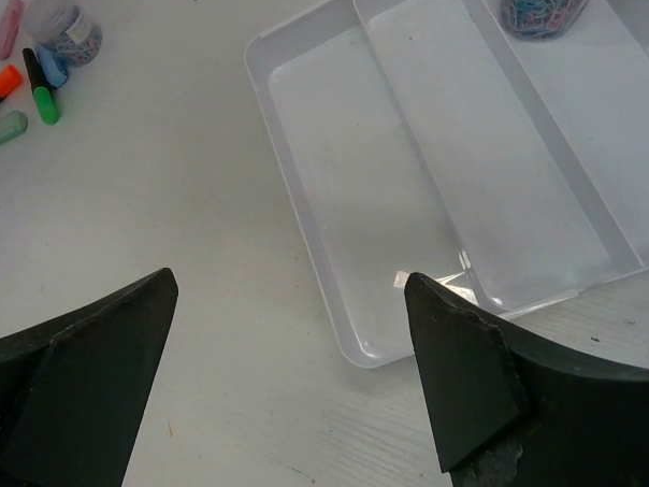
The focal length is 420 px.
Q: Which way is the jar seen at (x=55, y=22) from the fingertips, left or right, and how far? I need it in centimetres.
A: Best guess: 25.6 centimetres to the left.
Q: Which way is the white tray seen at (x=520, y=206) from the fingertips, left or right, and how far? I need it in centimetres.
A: Best guess: 14.8 centimetres to the right.
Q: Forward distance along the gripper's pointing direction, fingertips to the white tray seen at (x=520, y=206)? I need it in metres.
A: 0.110 metres.
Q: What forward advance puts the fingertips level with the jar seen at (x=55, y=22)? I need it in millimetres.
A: Around 357 millimetres forward.
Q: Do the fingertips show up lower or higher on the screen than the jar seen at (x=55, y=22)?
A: In the photo, the fingertips appear lower than the jar seen at (x=55, y=22).
